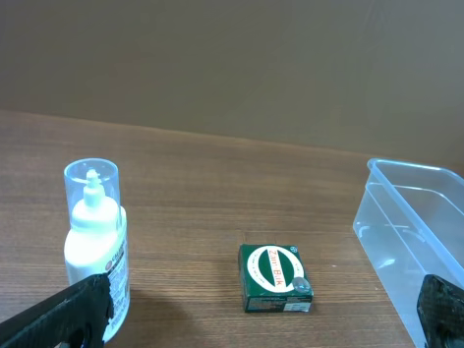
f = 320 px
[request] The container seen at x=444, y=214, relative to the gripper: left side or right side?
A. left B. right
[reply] B. right
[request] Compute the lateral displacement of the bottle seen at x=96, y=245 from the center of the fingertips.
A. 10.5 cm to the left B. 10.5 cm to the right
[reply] A. 10.5 cm to the left
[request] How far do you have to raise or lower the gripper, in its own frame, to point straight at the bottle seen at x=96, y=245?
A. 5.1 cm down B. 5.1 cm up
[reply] A. 5.1 cm down
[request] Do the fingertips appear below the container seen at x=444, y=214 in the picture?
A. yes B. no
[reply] A. yes
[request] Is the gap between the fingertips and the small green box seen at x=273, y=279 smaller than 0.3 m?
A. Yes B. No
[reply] A. Yes
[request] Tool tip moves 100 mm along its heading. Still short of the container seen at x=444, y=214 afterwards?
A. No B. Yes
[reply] B. Yes
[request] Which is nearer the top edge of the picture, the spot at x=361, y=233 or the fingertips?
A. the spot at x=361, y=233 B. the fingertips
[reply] A. the spot at x=361, y=233
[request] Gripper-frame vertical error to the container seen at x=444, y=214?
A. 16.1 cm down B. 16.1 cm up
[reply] A. 16.1 cm down
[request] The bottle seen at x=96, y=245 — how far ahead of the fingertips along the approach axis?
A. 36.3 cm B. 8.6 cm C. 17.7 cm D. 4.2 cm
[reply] B. 8.6 cm
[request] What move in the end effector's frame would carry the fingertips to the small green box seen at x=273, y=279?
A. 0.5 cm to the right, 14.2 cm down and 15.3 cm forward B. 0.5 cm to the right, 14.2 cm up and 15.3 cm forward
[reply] A. 0.5 cm to the right, 14.2 cm down and 15.3 cm forward
